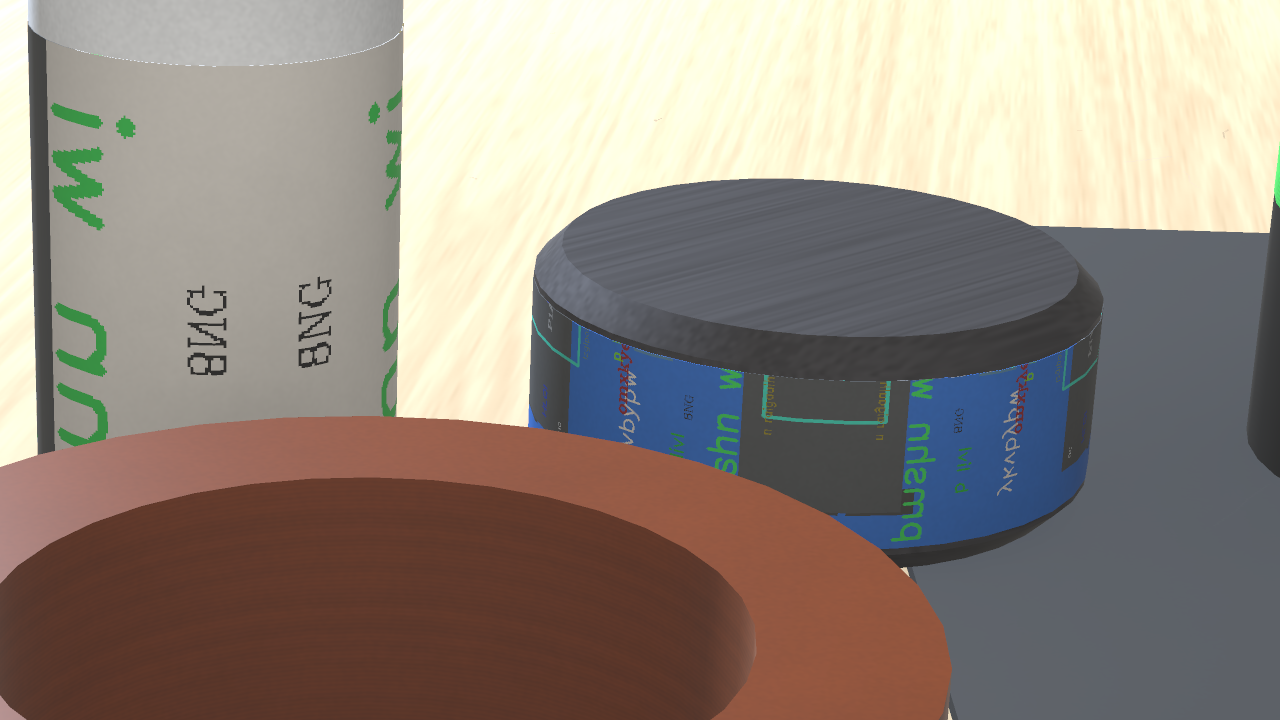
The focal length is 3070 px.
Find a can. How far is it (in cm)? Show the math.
Pixel: (830, 352)
Edge pixels: (531, 340), (1094, 396)
Apparent size = √((1094 − 531)² + (396 − 340)²) = 566 px
Real size ≈ 8.3 cm
Distance = focal length × real size / apparent size = 3070 × 8.3 / 566 = 45.0 cm
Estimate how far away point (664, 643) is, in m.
0.328
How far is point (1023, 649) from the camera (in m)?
0.412
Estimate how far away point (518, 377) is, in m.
0.509
